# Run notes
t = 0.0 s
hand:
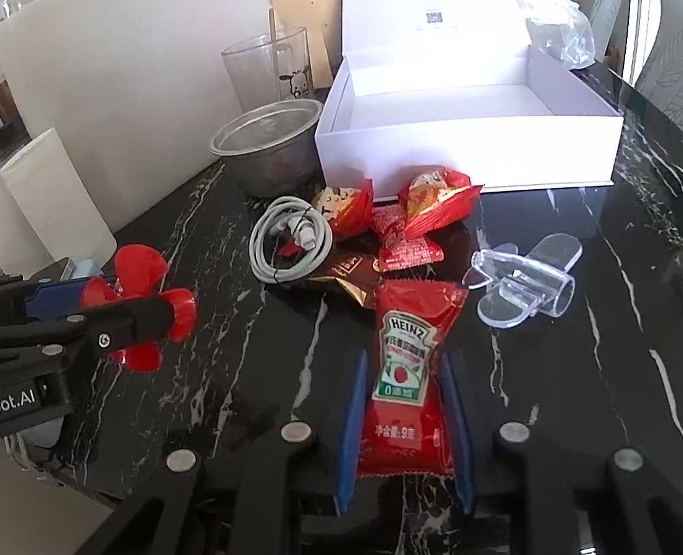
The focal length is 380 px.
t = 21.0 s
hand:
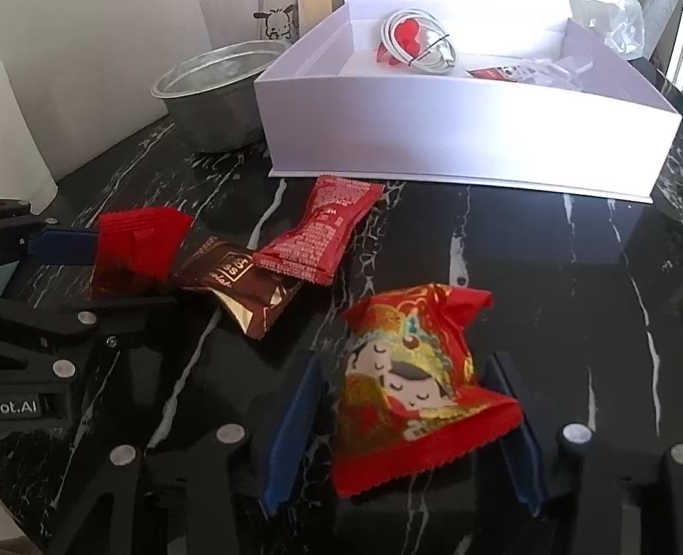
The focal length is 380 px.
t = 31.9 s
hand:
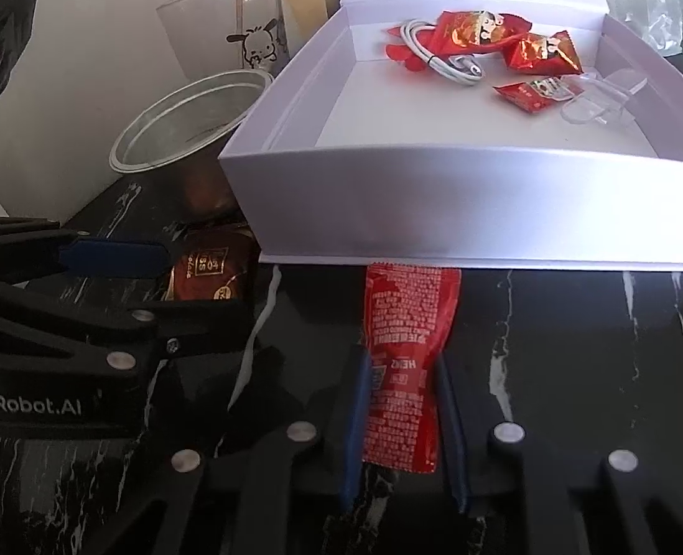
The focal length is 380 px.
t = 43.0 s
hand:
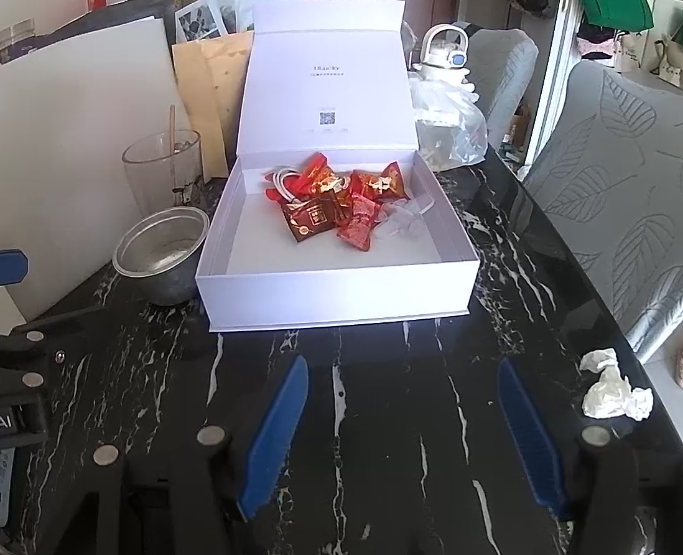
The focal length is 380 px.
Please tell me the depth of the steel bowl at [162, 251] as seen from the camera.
Maybe 36.0 centimeters.
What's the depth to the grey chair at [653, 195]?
The camera is 37.9 centimeters from the grey chair at [653, 195].
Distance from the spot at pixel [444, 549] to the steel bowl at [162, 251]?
Around 35.3 centimeters, point to point.
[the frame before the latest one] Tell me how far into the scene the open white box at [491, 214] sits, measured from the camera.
Somewhere near 12.6 centimeters.
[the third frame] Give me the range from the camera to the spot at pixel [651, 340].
That's 11.1 centimeters.
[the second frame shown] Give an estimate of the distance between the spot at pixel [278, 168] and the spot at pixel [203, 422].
Around 14.0 centimeters.
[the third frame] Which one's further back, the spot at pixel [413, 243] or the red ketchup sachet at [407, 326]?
The spot at pixel [413, 243] is further away.
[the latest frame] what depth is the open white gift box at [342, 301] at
I'd say 29.7 centimeters.
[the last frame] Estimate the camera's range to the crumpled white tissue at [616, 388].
I'd estimate 22.6 centimeters.
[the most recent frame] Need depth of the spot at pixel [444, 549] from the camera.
The spot at pixel [444, 549] sits about 17.8 centimeters away.
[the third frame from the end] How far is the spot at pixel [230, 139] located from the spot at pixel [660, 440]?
Roughly 26.4 centimeters.
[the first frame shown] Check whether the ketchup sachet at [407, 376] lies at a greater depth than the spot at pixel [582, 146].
no
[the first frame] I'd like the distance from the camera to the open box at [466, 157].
Maybe 23.8 centimeters.
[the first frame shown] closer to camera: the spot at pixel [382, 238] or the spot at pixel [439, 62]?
Should be the spot at pixel [382, 238].
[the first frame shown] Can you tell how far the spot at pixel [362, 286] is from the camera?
About 20.5 centimeters from the camera.
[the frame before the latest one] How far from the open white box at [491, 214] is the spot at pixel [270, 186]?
Approximately 8.1 centimeters.
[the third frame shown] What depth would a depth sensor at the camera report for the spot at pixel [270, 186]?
I'd say 13.7 centimeters.
